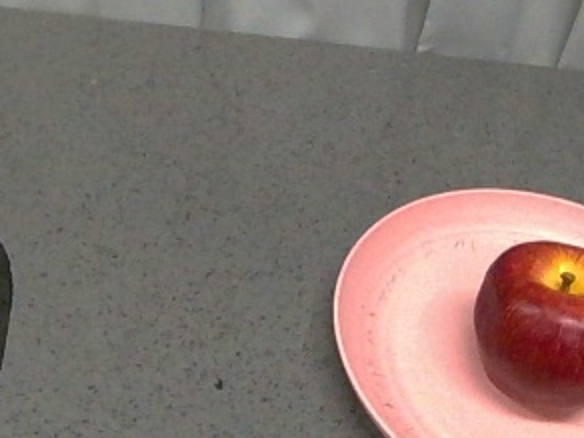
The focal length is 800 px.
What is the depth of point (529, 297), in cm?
37.8
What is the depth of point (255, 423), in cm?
39.6
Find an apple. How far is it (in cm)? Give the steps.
Position in the image: (553, 301)
Opposite edges: (555, 243), (555, 413)
Size in pixels = 413 − 243 = 170 px
Real size ≈ 8.2 cm
Distance from the camera = focal length × real size / size in pixels = 800 × 8.2 / 170 = 38.6 cm
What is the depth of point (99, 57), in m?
0.691
